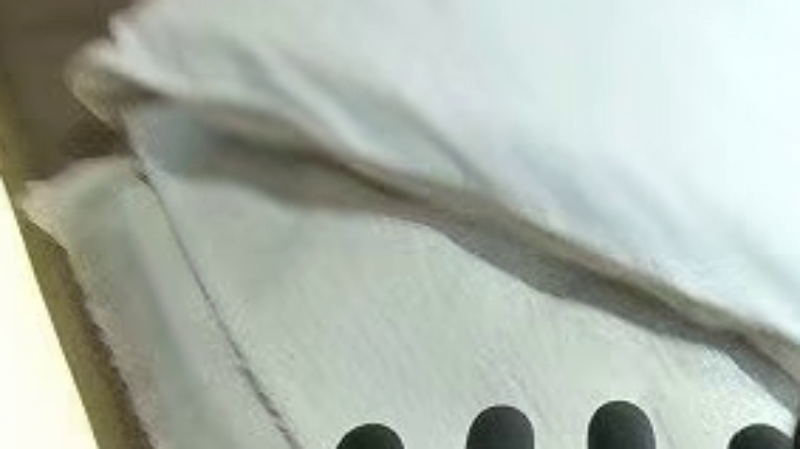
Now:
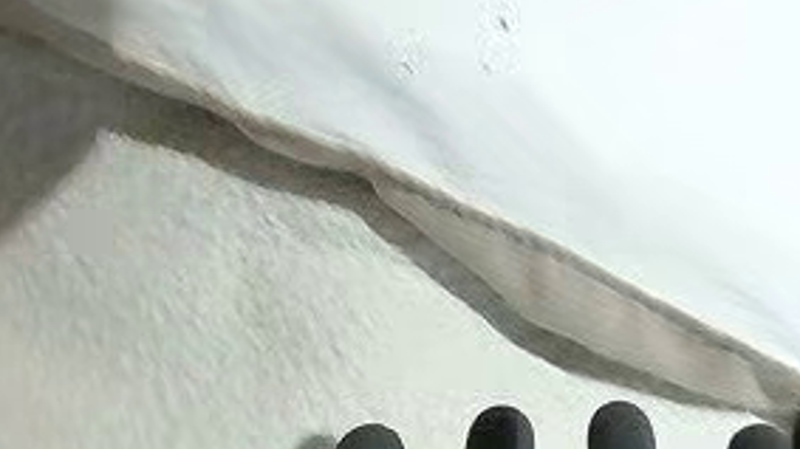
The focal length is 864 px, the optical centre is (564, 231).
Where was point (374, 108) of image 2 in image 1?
[742, 275]
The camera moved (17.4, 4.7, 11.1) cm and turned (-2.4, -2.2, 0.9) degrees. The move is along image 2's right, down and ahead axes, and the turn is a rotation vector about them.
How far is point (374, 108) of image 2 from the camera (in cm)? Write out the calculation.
Match in image 1: (742, 275)
Lens distortion: small
With the camera's turn undone = (742, 275) rotated by (2.4, 2.2, -0.9) degrees = (777, 236)
Shift in x = 777 - 374 = 403 px
Pixels from centre = 777 - 564 = 213 px
Depth = (focal length * move right - pixels from centre * move ahead) / shift = (864 * 17.4 - 213 * 11.1) / 403 = (15033.6 - 2364.3) / 403 = 12669.3 / 403 = 31.4 cm
